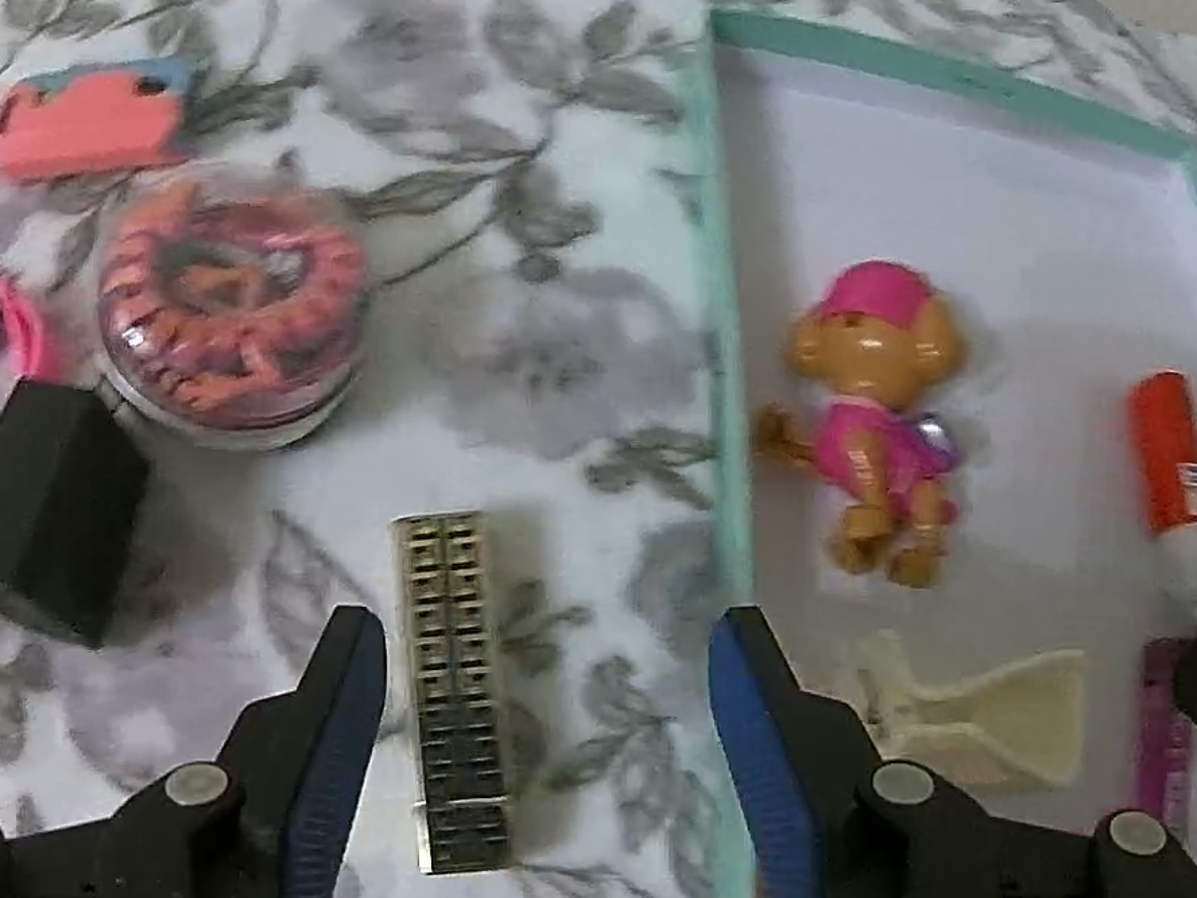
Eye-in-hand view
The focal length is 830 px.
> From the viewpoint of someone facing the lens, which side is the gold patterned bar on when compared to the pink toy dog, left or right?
right
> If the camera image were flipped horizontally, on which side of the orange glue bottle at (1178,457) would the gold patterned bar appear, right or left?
right
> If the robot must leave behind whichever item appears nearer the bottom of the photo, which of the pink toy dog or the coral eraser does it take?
the coral eraser
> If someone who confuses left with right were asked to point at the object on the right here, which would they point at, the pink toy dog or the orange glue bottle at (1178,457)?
the pink toy dog
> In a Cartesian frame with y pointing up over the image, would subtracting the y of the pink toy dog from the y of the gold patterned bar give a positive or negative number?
negative
